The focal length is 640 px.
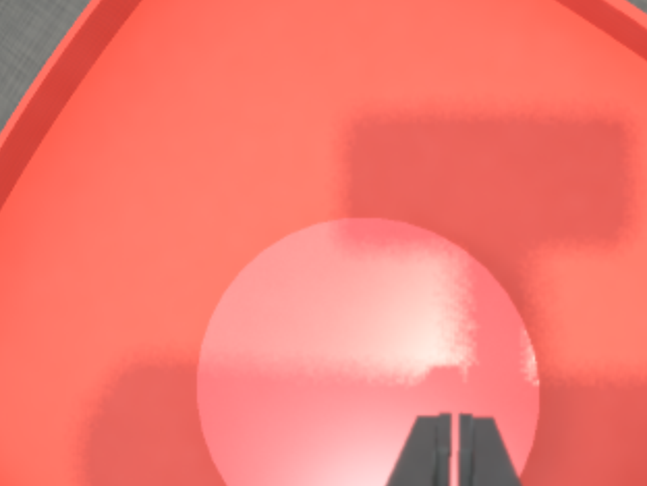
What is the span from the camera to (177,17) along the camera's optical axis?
0.183 meters

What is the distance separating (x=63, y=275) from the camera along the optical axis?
183mm

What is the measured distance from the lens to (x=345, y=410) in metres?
0.151

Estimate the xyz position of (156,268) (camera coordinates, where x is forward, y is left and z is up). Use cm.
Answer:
(17.4, 4.6, -0.7)

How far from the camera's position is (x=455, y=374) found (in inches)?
5.72

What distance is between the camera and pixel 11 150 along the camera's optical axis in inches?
7.17

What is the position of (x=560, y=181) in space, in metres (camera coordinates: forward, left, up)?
(0.148, -0.057, 0.015)

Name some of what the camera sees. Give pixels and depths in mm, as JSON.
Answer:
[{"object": "coaster", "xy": [355, 374], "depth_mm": 152}, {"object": "tray", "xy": [289, 119], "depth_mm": 169}]

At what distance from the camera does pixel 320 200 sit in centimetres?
16.4

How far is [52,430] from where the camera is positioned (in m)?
0.178

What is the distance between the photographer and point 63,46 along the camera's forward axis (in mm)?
176

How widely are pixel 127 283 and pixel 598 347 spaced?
12.6 cm
